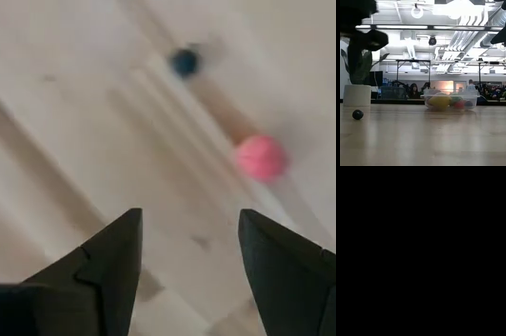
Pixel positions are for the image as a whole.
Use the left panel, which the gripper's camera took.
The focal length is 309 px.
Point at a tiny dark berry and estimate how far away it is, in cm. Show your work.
Position in the image: (185, 60)
Opposite edges: (184, 49), (184, 78)
Size in the image = 78 - 49 = 29 px
Actual size ~ 1.5 cm
Depth = focal length * actual size / size in the image = 309 * 1.5 / 29 = 16.0 cm
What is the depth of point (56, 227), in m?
0.187
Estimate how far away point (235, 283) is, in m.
0.191
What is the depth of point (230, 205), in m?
0.183
